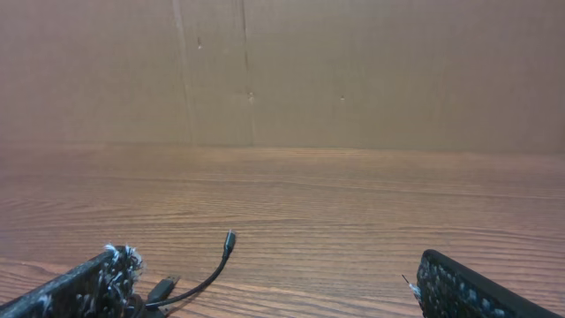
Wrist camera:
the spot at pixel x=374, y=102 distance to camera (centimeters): 57
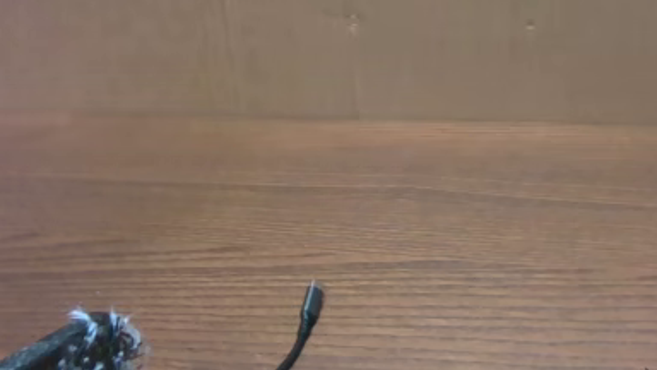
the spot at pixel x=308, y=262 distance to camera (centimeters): 43
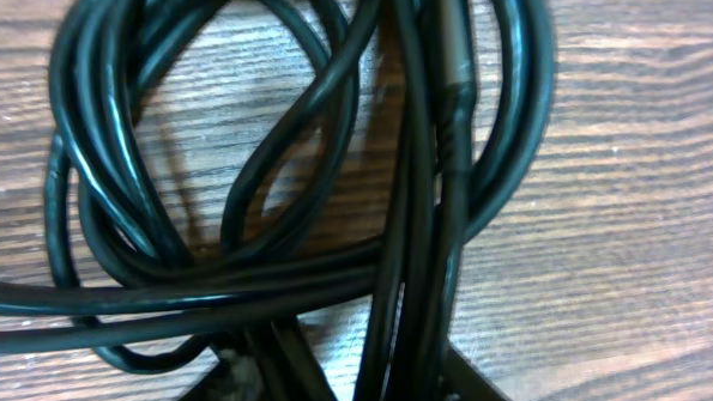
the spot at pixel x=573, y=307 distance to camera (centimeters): 12
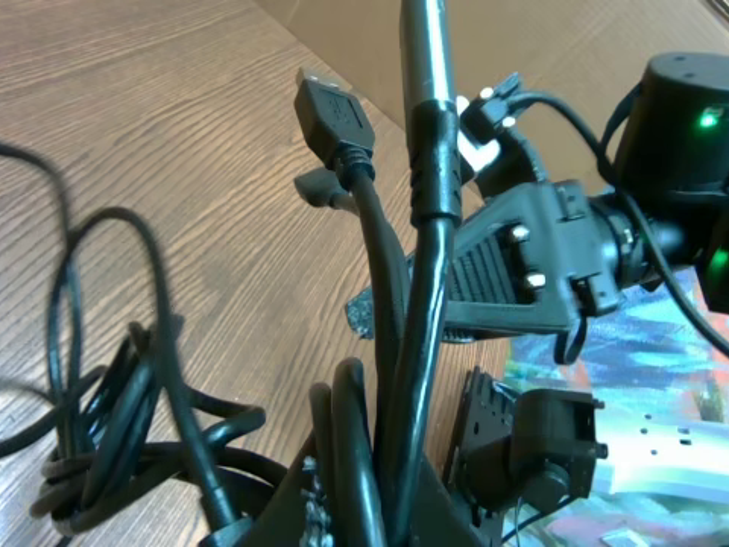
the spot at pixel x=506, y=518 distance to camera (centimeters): 48
